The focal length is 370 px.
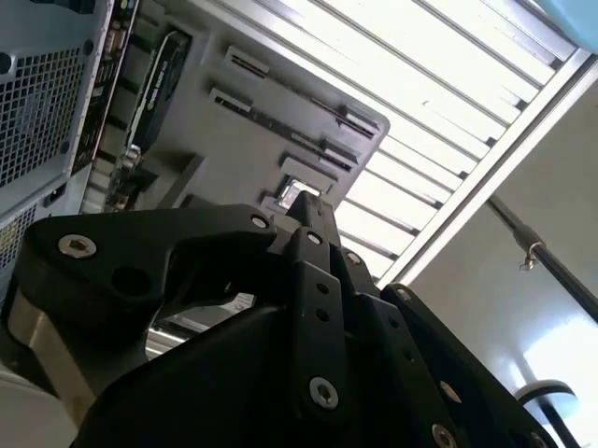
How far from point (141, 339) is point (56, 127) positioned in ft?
0.843

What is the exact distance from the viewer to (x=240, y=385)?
2.59 inches

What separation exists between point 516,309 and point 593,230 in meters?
0.420

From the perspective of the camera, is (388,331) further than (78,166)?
No

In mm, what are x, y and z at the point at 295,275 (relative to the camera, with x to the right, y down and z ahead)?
(-1, 13, 93)

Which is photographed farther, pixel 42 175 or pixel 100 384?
pixel 42 175

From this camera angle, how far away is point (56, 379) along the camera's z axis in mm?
66

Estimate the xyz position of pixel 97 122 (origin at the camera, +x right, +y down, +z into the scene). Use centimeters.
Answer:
(-17.8, -8.9, 32.4)

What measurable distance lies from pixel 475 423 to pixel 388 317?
0.028 metres

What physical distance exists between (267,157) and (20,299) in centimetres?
30.1

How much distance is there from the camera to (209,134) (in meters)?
0.348

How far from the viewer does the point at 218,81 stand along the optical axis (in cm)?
32.2

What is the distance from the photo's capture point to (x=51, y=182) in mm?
296

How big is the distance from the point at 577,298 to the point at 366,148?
0.308 m

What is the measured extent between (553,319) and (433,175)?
1.545 m

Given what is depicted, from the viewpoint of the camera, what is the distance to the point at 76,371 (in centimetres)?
6.2

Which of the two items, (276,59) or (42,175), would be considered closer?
(42,175)

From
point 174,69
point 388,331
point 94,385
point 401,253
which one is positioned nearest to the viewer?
point 94,385

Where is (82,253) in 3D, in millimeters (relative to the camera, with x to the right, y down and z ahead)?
(-41, 6, 69)

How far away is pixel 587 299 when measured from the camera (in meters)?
0.409

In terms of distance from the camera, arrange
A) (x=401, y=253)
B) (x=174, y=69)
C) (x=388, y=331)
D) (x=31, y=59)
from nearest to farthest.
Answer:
(x=388, y=331) → (x=31, y=59) → (x=174, y=69) → (x=401, y=253)

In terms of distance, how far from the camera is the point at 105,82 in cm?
30.1

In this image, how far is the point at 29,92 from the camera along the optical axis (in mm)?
215
